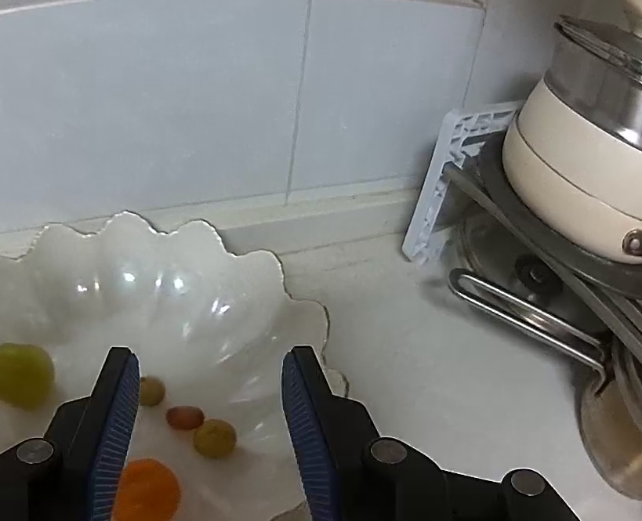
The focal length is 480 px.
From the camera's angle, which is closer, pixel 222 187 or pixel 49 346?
pixel 49 346

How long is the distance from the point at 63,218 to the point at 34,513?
35.0 centimetres

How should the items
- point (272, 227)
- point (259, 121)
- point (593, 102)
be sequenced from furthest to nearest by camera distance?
point (272, 227), point (259, 121), point (593, 102)

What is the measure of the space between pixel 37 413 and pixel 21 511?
287 mm

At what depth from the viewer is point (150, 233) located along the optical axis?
0.37m

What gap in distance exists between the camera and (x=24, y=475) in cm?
6.2

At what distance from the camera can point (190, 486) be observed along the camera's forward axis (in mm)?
281

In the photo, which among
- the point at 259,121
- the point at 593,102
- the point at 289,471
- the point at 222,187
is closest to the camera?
the point at 289,471

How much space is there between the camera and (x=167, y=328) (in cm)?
36.8

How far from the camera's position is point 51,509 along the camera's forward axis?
0.06 m

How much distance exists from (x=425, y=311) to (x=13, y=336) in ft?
1.18

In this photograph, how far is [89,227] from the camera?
1.210 feet

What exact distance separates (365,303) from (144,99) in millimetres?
262

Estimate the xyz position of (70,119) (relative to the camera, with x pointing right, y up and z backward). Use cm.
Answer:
(-17.8, 10.2, -30.3)

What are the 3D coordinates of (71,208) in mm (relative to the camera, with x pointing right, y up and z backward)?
(-201, 42, -354)

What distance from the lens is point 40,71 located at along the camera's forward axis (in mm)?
269

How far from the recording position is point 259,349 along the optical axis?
34.8 centimetres

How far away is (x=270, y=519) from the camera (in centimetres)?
23.1

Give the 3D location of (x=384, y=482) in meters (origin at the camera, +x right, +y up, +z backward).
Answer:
(0.012, -0.038, -0.076)

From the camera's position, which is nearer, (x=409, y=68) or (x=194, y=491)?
(x=194, y=491)

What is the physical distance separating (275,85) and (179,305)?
0.19 m

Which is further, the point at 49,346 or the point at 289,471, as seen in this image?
the point at 49,346

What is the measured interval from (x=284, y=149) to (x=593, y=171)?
0.25m
